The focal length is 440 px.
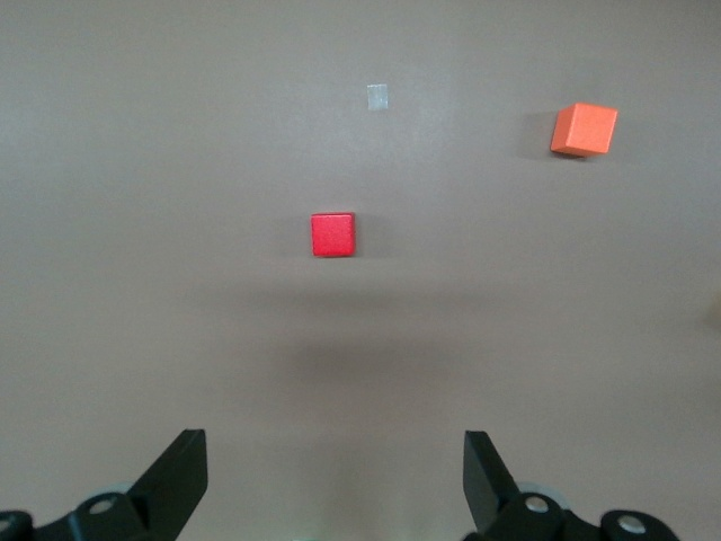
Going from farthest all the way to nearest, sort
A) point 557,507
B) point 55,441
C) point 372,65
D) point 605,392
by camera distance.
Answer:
1. point 55,441
2. point 605,392
3. point 372,65
4. point 557,507

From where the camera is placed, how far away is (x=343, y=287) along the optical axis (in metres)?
0.582

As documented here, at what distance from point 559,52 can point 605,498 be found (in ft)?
2.020

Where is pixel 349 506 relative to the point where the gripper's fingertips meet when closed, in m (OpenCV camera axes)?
(-0.011, 0.282, 0.483)

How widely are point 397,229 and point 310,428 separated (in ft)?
1.014

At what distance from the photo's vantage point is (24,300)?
1.959 ft

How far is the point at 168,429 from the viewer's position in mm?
630

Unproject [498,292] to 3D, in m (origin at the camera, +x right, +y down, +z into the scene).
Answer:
(0.178, 0.023, 0.577)

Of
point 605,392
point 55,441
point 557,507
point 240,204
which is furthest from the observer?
point 55,441

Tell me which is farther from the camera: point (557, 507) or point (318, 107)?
point (318, 107)

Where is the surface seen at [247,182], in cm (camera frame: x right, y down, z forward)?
(-14.9, -11.9, 55.8)

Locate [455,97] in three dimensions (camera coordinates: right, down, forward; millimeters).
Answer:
(112, -217, 530)

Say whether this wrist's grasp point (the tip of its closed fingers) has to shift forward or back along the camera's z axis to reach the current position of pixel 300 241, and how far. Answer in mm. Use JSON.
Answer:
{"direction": "forward", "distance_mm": 407}

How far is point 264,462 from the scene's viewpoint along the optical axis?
25.05 inches

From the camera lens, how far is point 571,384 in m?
0.599

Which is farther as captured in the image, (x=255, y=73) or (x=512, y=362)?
(x=512, y=362)

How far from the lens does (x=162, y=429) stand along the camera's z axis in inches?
24.81

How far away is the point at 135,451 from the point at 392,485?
38.2 centimetres

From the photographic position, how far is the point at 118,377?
61.6 centimetres

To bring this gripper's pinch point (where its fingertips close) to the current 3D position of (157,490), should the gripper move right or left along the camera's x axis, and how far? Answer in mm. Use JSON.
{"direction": "left", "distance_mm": 45}

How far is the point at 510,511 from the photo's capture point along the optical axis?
0.340 feet

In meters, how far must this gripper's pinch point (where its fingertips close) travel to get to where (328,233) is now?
0.374

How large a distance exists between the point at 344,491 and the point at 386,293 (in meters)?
0.308

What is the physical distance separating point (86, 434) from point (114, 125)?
1.450 feet

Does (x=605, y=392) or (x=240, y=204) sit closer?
(x=240, y=204)

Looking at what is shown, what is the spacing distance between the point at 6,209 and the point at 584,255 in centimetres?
76.1

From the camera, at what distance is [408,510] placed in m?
0.646
